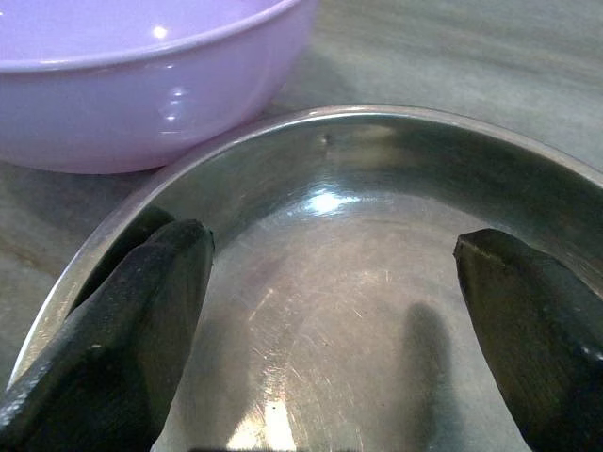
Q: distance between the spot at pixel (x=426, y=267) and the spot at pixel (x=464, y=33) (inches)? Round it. 7
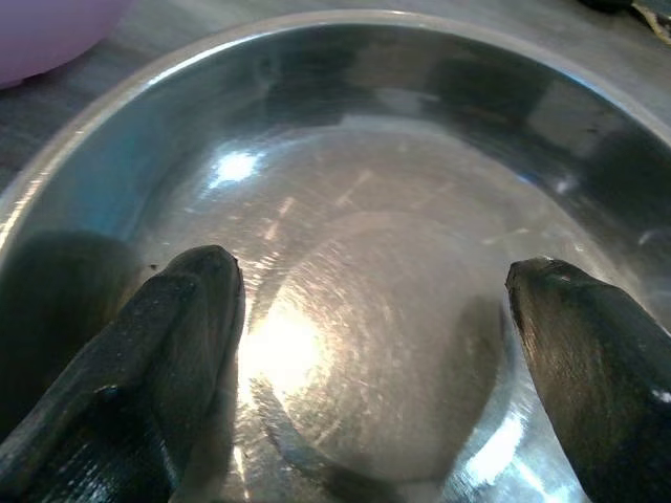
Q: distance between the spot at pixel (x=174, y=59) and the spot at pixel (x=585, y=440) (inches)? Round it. 5
